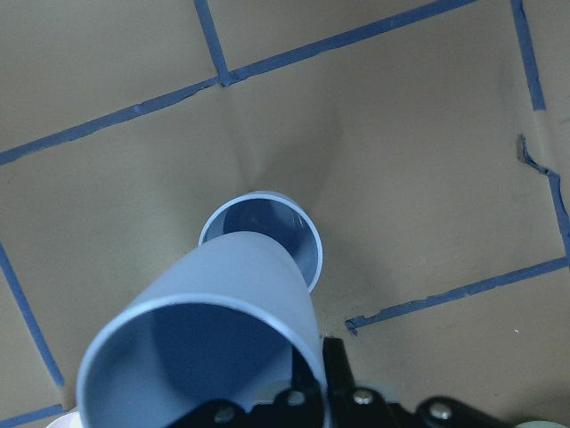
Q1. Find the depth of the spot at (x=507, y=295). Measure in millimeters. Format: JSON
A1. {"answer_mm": 368}

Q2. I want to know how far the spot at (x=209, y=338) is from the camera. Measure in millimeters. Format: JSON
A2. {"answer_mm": 199}

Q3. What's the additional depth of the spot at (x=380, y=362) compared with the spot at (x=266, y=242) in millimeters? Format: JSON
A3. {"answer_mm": 159}

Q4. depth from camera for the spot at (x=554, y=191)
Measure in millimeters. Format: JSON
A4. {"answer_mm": 351}

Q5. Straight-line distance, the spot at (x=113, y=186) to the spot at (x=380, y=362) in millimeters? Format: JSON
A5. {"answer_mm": 288}

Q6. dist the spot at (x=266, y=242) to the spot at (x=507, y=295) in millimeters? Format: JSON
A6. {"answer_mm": 260}

